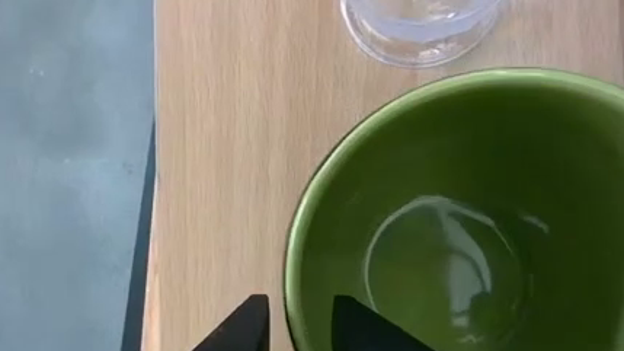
L/R offset from the fingertips to the green-lined dark mug: Right: 66 mm
camera depth of the green-lined dark mug: 144 mm
wrist image vertical delta from the tool axis to the green-lined dark mug: Up: 13 mm
